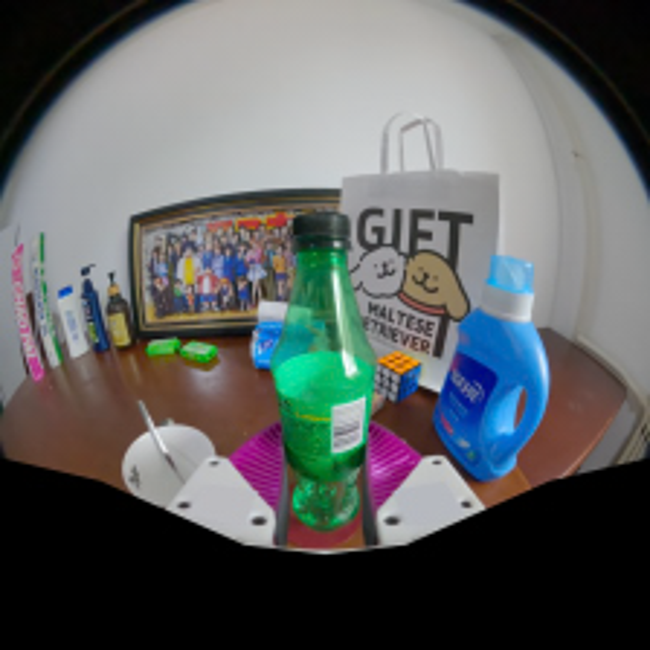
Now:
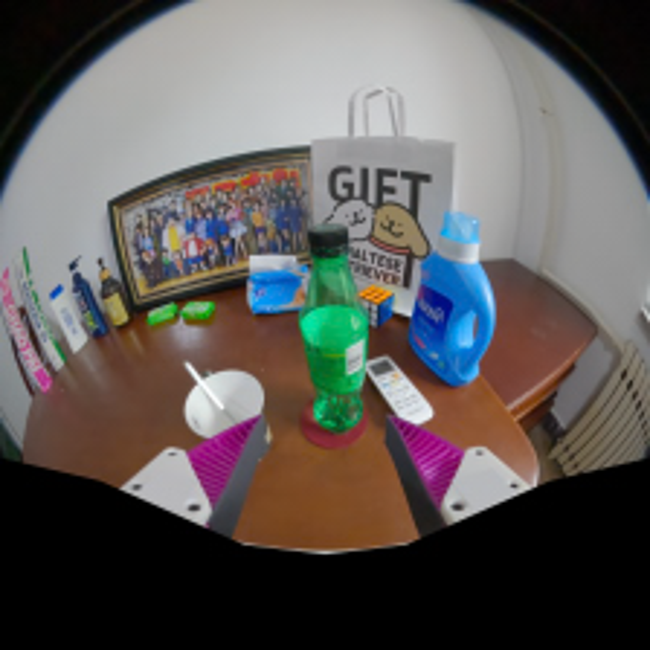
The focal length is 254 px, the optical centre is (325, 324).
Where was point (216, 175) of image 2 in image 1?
[241, 210]
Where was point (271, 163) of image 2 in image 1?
[299, 205]
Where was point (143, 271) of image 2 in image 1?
[154, 298]
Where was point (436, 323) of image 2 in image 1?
[472, 403]
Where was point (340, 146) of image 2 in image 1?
[372, 185]
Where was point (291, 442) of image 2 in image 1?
hidden
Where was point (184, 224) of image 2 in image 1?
[201, 257]
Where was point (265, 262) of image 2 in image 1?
[276, 311]
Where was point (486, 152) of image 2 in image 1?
[525, 208]
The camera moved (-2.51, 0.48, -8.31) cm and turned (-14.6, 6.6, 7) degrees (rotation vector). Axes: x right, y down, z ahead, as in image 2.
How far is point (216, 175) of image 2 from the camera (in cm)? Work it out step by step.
Same point in image 1: (241, 210)
Lens distortion: too large to triangulate
Depth ≈ 52.8 cm
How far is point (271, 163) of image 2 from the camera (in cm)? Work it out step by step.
Same point in image 1: (299, 205)
Lens distortion: too large to triangulate
Depth ≈ 55.1 cm
